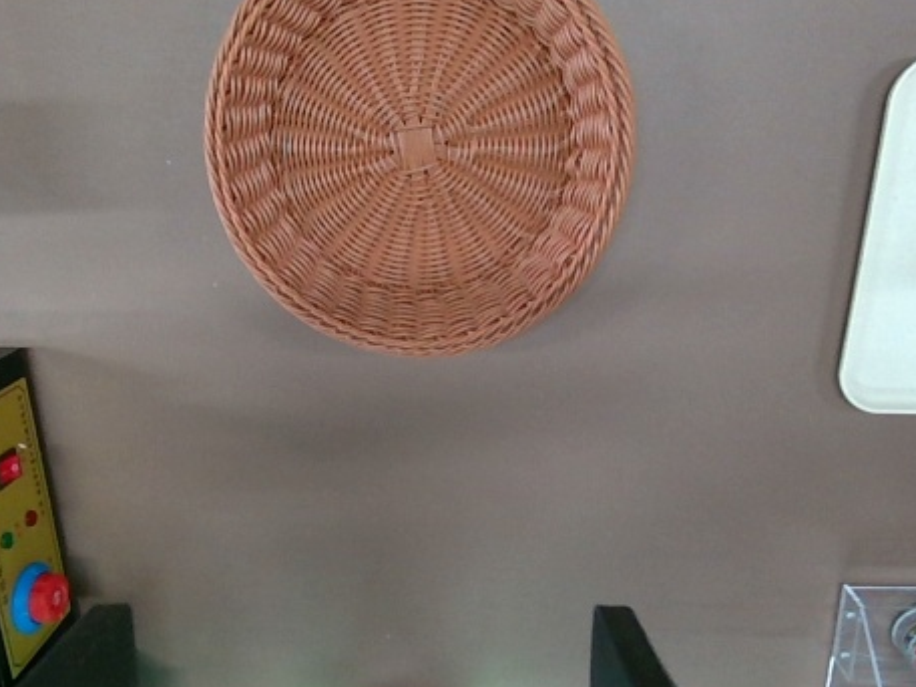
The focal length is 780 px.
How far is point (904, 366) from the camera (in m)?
0.606
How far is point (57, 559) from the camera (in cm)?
69.9
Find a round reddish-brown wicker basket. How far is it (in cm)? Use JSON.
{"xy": [418, 135], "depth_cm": 56.9}
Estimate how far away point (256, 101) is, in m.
0.555
